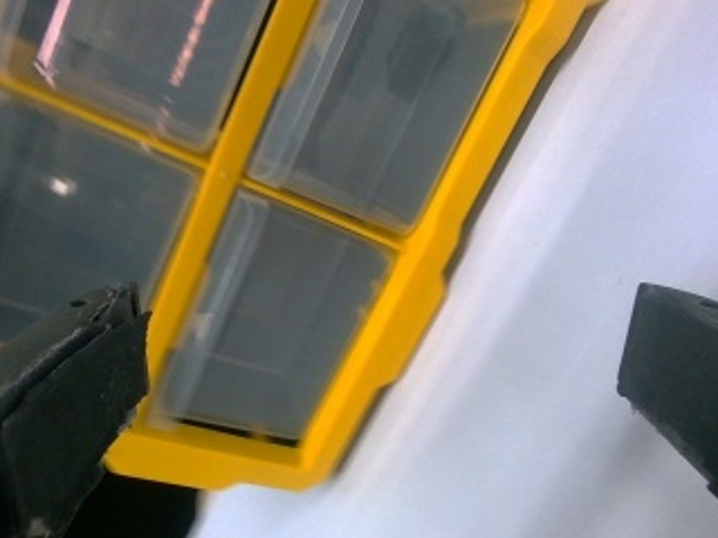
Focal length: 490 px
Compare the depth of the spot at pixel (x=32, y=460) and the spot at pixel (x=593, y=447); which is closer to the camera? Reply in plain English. That's the spot at pixel (x=32, y=460).
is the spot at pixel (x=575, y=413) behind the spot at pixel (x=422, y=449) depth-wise no
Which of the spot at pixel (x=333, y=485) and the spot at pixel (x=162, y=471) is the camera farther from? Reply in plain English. The spot at pixel (x=333, y=485) is more distant.
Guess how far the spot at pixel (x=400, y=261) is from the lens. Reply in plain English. The depth is 23 centimeters.
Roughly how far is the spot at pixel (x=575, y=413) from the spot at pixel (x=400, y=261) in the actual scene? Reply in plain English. Roughly 10 centimeters.
